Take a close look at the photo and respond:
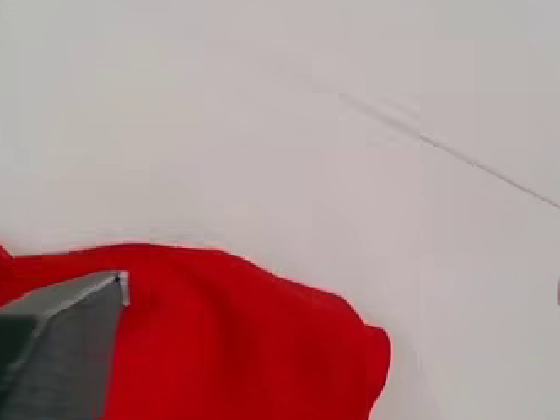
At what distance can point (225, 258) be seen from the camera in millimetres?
192

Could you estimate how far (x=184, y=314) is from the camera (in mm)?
181

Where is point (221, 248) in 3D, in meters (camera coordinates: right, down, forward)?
(-0.017, 0.012, 0.197)

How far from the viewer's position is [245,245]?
0.652ft

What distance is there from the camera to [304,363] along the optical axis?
177 millimetres

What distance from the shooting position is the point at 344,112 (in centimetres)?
23.5

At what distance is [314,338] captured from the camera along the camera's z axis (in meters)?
0.181

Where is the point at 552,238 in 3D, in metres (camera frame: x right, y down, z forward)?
(0.089, 0.009, 0.211)

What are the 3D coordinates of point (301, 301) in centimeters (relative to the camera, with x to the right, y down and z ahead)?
(0.6, 2.6, 18.7)

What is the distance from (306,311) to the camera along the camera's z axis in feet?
0.606

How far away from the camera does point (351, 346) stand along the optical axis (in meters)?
0.181

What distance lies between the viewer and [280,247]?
200 millimetres
